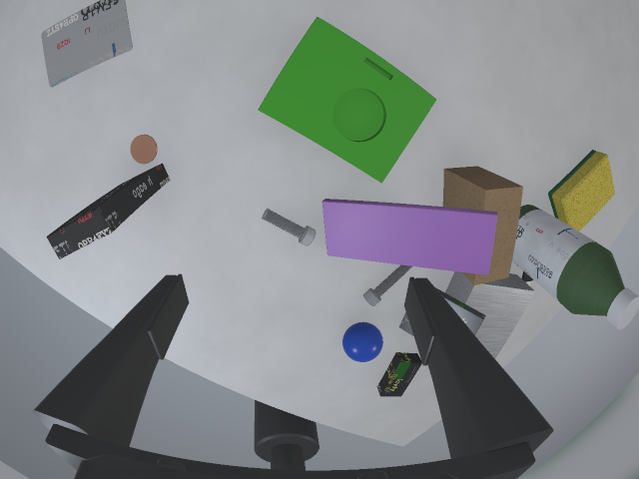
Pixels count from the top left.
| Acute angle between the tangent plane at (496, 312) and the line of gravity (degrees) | 90 degrees |
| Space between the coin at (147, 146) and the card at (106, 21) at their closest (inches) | 2.7 inches |
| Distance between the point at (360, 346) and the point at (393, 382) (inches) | 3.9 inches |
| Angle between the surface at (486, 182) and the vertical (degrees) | 0 degrees |
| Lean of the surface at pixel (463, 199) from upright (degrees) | 0 degrees |
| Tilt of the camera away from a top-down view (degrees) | 26 degrees |
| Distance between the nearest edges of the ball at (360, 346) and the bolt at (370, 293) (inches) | 0.8 inches |
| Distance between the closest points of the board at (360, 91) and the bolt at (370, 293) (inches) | 3.1 inches |
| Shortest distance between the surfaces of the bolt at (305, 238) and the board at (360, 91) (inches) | 2.4 inches |
